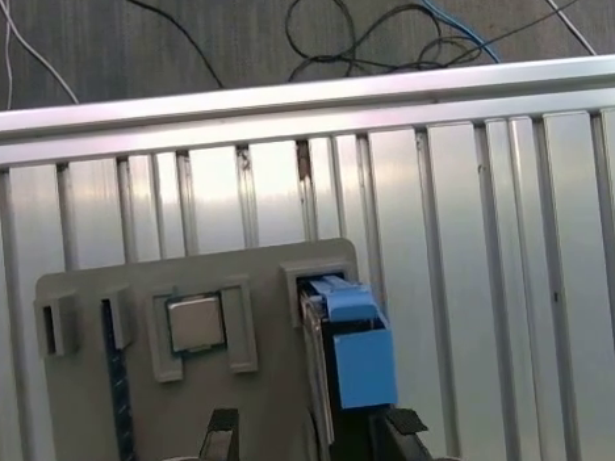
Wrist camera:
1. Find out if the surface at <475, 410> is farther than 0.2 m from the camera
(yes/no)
yes
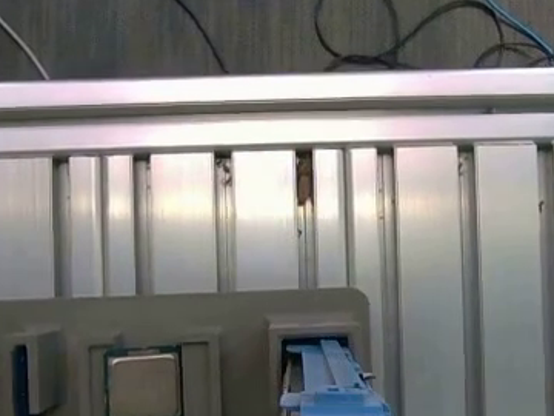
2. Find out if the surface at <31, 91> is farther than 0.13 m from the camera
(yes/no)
yes
